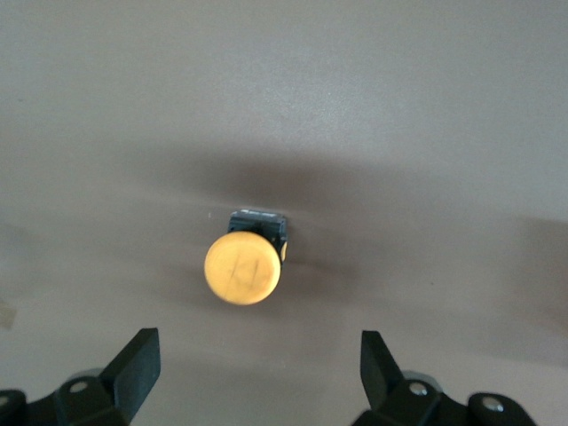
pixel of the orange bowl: Not in frame
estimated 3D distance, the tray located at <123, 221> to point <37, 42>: Not in this picture
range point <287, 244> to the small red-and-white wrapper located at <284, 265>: Can't see any small red-and-white wrapper
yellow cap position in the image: <242, 268>
